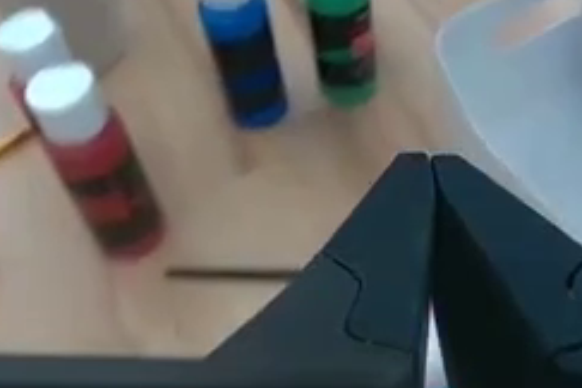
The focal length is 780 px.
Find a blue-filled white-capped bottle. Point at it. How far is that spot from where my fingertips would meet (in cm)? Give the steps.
Where the fingertips would meet: at (440, 235), depth ≈ 10.9 cm
Blue-filled white-capped bottle: at (235, 13), depth ≈ 36.5 cm
Ahead = object depth - fingertip depth = 36.5 - 10.9 = 25.6 cm
Right of the fingertips ≈ -7.1 cm
Down from the fingertips ≈ -6.0 cm
Distance = √(ahead² + right² + down²) = √(25.6² + (-7.1)² + (-6.0)²) = 27.2 cm
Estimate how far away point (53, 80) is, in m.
0.305
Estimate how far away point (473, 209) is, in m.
0.086
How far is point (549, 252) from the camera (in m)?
0.075
